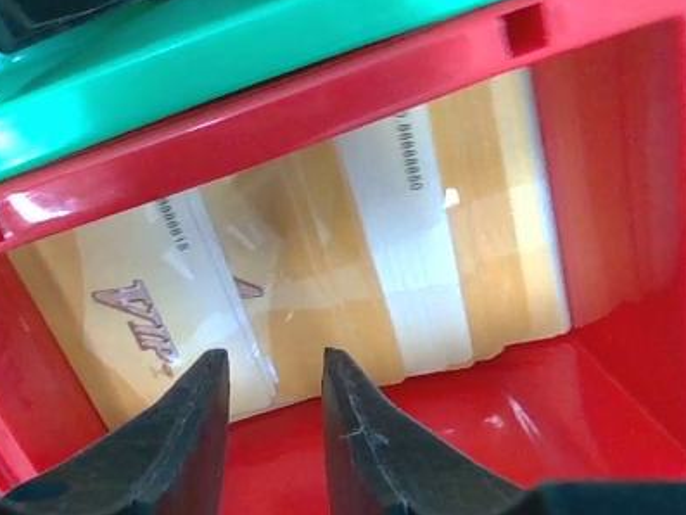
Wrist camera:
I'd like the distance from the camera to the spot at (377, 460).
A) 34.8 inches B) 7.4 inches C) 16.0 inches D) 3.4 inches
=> D
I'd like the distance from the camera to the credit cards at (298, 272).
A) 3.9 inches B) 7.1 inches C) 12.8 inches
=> B
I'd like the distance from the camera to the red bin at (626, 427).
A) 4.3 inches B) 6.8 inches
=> B
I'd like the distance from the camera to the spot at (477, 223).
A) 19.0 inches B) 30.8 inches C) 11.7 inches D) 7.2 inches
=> D
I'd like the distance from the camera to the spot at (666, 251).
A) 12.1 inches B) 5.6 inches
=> B
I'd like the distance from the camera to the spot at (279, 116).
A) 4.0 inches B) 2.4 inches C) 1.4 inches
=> A
